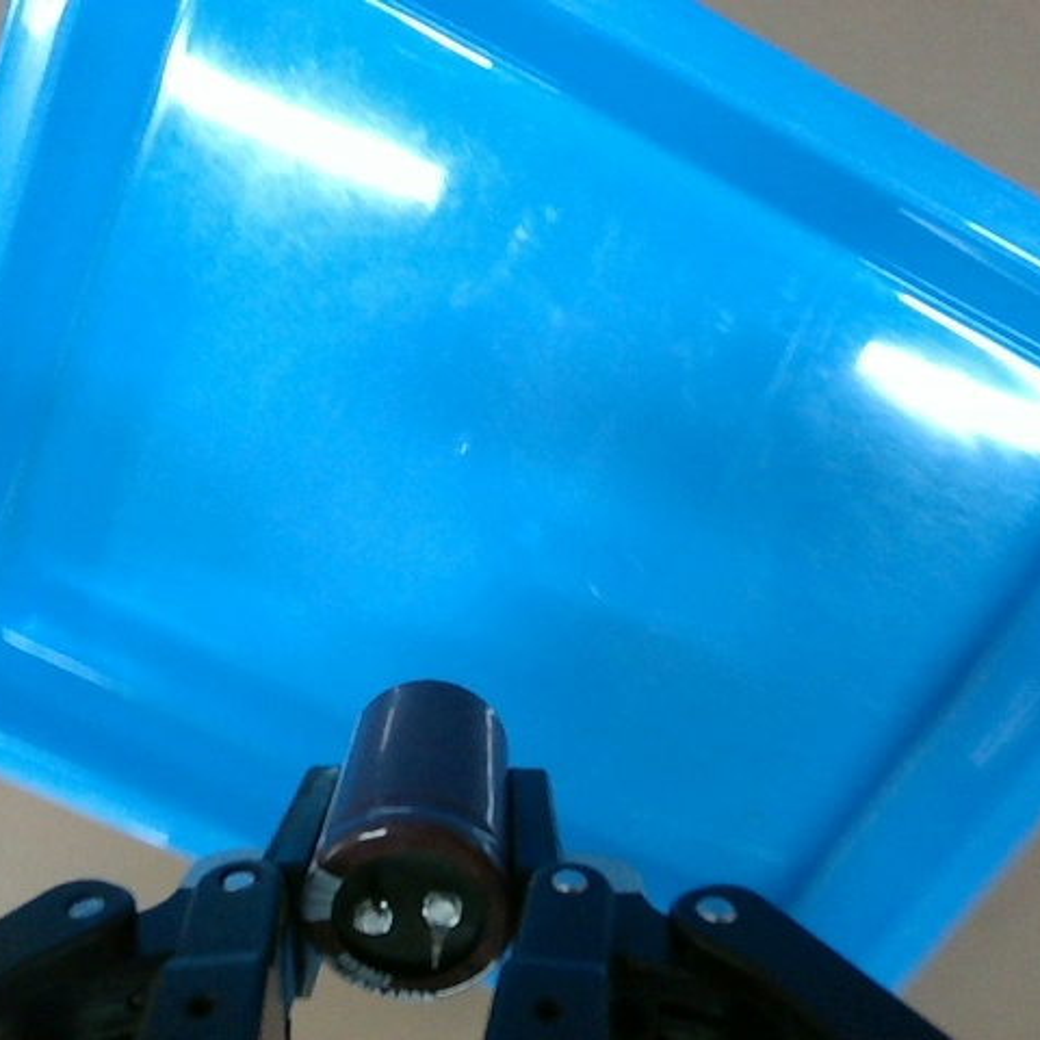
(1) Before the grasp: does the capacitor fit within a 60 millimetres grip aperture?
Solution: yep
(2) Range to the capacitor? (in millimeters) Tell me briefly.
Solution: Approximately 120 millimetres.
